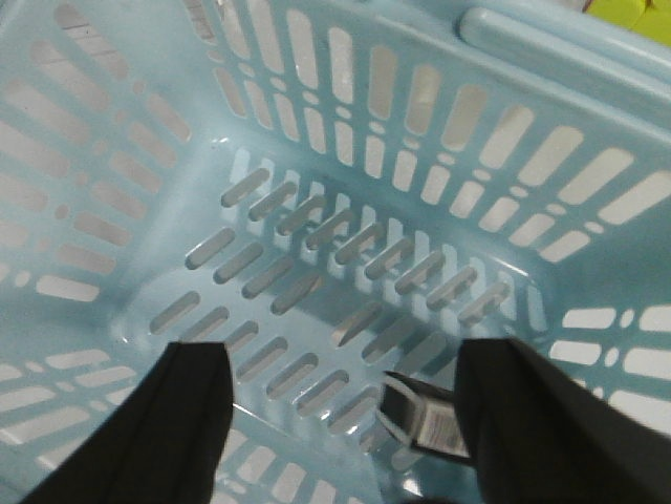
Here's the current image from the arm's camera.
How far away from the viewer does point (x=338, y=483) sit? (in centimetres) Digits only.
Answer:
29.8
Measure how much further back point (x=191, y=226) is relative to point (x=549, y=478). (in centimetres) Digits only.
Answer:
27.4
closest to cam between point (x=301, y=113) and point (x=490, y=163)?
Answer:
point (x=490, y=163)
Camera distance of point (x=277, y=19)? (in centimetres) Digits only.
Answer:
21.8
